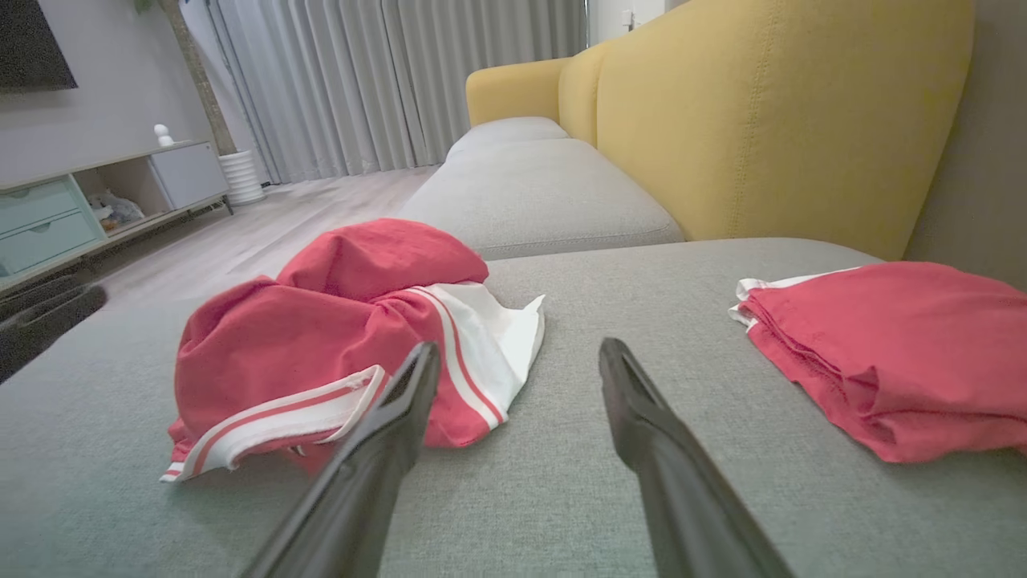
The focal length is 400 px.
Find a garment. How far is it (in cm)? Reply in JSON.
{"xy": [298, 343], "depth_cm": 19.8}
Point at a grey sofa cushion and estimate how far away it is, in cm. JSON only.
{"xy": [536, 197], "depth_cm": 73.7}
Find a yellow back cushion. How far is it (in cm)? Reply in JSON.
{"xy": [779, 101], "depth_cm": 49.3}
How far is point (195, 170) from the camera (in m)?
2.383
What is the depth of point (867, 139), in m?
0.499
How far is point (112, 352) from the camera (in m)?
0.367
